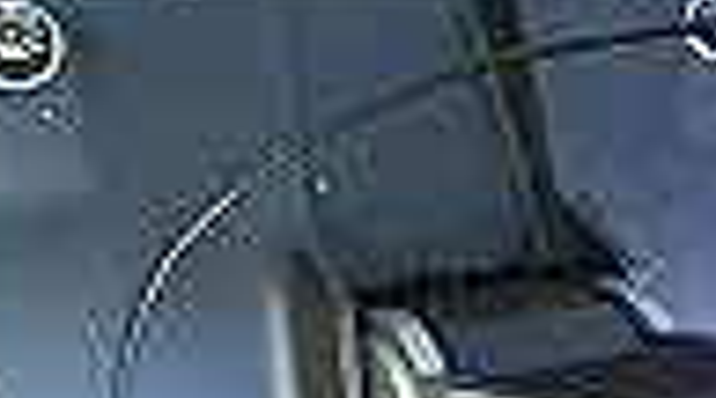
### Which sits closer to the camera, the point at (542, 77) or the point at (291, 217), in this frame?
The point at (291, 217)

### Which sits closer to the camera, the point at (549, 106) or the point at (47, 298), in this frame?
The point at (47, 298)

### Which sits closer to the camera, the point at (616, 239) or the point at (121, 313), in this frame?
The point at (121, 313)

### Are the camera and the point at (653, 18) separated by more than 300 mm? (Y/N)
Y

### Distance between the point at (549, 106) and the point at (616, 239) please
110 mm

